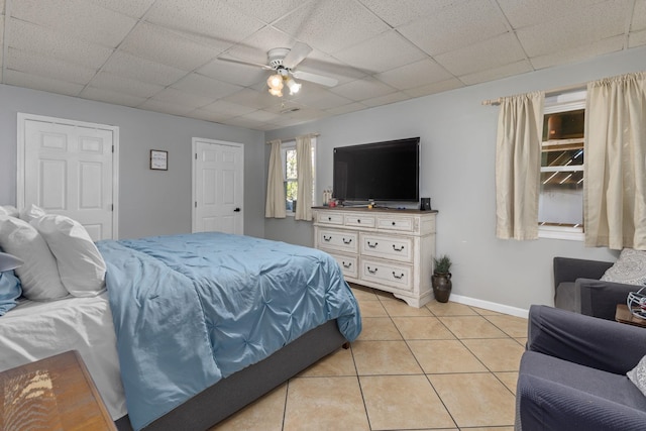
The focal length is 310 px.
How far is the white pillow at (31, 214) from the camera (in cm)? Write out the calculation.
Edge pixels: (21, 218), (41, 207)
Physical size ~ 14.5 cm
Size in pixels = sqrt((41 - 21)**2 + (218 - 207)**2) = 23 px
Depth = focal length * physical size / size in pixels = 310 * 14.5 / 23 = 195.4 cm
